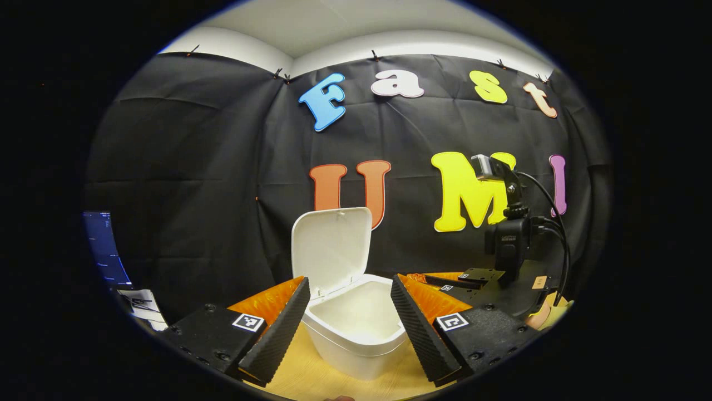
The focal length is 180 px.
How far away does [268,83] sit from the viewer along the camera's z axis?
2.186 ft

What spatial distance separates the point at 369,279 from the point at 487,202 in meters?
0.493

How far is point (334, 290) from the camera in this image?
31.5 cm

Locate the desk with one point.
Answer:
[311, 378]

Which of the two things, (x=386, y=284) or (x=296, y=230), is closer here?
(x=296, y=230)

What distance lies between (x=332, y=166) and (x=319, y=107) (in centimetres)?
35.7

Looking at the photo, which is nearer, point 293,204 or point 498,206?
point 498,206

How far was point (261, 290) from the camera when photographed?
599mm

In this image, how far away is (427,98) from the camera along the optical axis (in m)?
0.584

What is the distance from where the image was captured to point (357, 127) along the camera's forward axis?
0.655 meters

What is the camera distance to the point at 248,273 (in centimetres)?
57.8

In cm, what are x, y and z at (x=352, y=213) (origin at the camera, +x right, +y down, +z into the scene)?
(-0.6, 1.8, 32.4)

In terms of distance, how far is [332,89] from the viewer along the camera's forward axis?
678 millimetres

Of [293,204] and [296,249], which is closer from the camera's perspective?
[296,249]

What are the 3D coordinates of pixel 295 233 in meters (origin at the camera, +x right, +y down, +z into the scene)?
(-0.083, 0.045, 0.230)

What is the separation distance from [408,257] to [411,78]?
0.880m

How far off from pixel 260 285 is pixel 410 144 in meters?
0.880

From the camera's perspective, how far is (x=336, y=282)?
0.319m
